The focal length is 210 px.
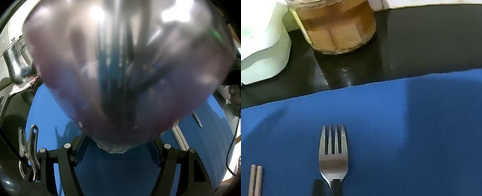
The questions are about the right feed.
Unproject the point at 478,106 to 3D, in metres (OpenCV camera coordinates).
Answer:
(0.111, 0.004, 0.181)

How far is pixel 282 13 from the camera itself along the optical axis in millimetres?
230

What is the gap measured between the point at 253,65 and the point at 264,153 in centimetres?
10.2

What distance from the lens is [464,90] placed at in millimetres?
193

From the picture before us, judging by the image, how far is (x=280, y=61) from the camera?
23.9 centimetres

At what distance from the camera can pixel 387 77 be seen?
219mm

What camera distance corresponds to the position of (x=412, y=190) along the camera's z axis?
152 millimetres

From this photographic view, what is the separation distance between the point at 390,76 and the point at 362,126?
0.064 m

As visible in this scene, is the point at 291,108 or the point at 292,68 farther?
the point at 292,68

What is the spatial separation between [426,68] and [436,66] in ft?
0.037

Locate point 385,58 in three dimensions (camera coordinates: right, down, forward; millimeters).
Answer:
(27, -44, 234)

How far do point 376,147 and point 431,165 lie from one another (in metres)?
0.049

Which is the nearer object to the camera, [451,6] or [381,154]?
[381,154]

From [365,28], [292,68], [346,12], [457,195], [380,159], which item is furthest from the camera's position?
[292,68]

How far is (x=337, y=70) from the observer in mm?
235

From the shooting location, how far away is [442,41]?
0.236 m

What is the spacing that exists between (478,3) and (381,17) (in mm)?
160

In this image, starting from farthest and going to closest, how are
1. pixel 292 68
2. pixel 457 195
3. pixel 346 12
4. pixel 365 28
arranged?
pixel 292 68 → pixel 365 28 → pixel 346 12 → pixel 457 195

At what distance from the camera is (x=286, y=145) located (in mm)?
192

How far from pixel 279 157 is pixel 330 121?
60 millimetres

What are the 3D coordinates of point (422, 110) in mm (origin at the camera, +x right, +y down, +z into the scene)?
(55, 10, 189)

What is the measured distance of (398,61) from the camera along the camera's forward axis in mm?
228

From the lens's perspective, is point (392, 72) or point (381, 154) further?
point (392, 72)
